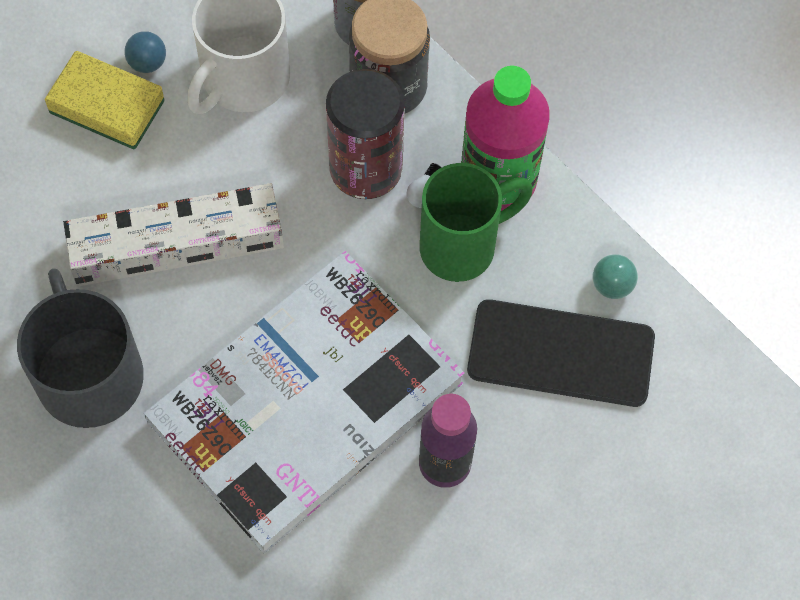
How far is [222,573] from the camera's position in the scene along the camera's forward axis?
136.6 centimetres

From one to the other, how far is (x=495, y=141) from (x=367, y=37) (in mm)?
154

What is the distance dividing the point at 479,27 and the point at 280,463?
4.539 ft

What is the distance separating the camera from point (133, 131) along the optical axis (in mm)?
1497

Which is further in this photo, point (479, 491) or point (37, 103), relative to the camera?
point (37, 103)

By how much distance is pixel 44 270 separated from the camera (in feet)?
4.820

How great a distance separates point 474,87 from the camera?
5.076 ft

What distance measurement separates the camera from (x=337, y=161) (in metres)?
1.452

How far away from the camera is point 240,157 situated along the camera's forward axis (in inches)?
59.66

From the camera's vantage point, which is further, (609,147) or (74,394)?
(609,147)

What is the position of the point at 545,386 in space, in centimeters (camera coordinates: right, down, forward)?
(12.4, 7.3, 142.4)

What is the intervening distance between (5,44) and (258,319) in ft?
1.207

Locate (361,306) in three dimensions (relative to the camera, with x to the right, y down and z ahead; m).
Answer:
(-0.033, 0.006, 1.432)

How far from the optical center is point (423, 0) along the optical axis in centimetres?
263.9

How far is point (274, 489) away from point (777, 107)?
1.455 metres

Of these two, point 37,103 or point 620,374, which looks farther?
point 37,103

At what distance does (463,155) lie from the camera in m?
1.459
